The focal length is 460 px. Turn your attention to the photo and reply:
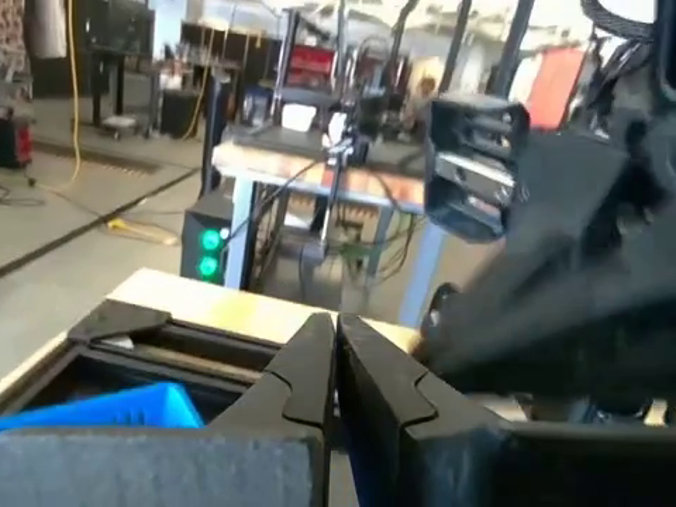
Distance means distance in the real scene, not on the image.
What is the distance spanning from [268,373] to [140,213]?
3273mm

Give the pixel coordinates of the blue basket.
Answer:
(54, 421)

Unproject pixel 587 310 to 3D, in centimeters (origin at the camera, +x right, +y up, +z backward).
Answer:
(5.5, -1.3, -10.5)

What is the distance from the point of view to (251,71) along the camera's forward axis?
4.41m

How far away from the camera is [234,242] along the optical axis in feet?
4.57

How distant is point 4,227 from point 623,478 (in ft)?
10.03

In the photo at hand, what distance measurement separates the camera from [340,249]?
2.47 metres

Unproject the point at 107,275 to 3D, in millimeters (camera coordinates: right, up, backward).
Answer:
(-1146, -108, -2166)

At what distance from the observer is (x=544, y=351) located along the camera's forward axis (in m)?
0.11

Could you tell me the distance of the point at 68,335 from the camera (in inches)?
12.57

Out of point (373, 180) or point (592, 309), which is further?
point (373, 180)

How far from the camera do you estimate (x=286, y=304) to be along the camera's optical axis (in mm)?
474

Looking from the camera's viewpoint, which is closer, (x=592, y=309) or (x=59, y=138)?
(x=592, y=309)

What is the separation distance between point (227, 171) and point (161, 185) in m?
2.67

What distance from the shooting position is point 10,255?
214.0 centimetres

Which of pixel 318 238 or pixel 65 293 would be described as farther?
pixel 318 238

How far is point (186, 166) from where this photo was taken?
420.8 cm

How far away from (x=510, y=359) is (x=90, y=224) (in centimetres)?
304.8
